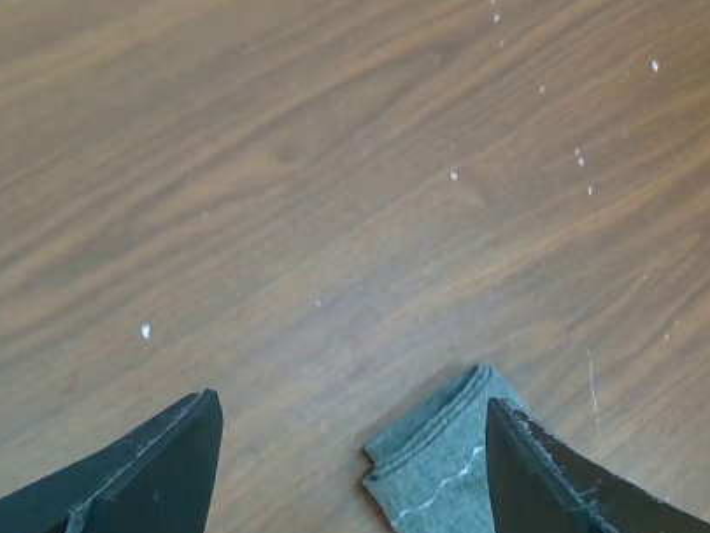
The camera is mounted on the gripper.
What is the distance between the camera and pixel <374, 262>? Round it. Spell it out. thirty-eight centimetres
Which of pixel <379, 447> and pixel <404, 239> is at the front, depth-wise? pixel <379, 447>
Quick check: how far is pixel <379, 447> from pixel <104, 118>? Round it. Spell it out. twenty-three centimetres
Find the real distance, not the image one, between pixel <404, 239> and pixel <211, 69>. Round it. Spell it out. fifteen centimetres
